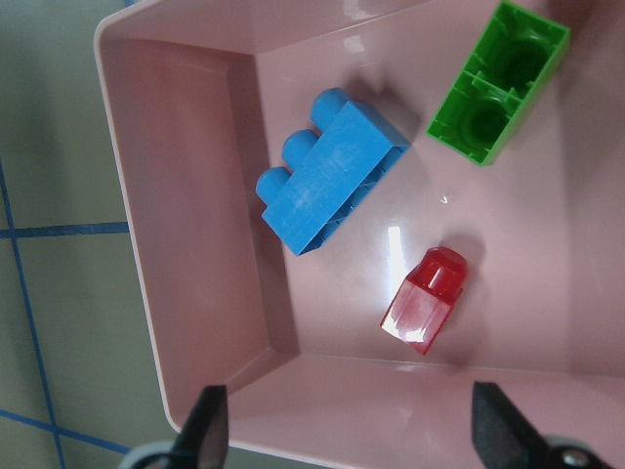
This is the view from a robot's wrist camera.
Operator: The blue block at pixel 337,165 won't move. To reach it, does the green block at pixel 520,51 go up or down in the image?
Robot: down
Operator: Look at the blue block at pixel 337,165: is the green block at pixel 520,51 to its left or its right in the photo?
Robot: right
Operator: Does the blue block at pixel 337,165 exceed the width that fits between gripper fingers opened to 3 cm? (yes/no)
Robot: yes
